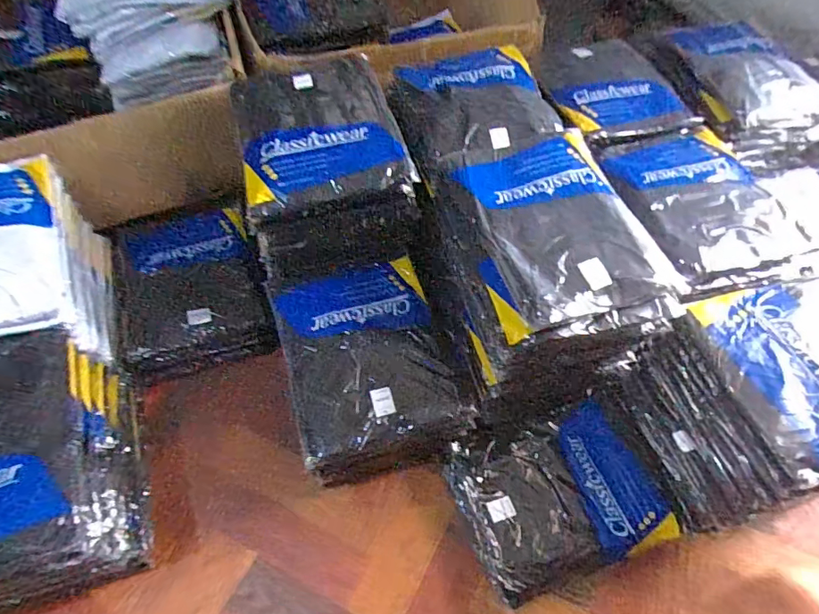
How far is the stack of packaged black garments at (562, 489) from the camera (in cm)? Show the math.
Edge pixels: (468, 531), (652, 454)
Physical size ≈ 27.8 cm
Apparent size = sqrt((652 - 468)^2 + (531 - 454)^2) = 199 px
Focal length ≈ 500 px
Depth = focal length * physical size / apparent size = 500 * 27.8 / 199 = 69.8 cm
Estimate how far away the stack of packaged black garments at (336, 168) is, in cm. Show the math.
Edge pixels: (302, 64), (350, 267)
Physical size ≈ 31.5 cm
Apparent size = sqrt((350 - 302)^2 + (267 - 64)^2) = 209 px
Depth = focal length * physical size / apparent size = 500 * 31.5 / 209 = 75.4 cm
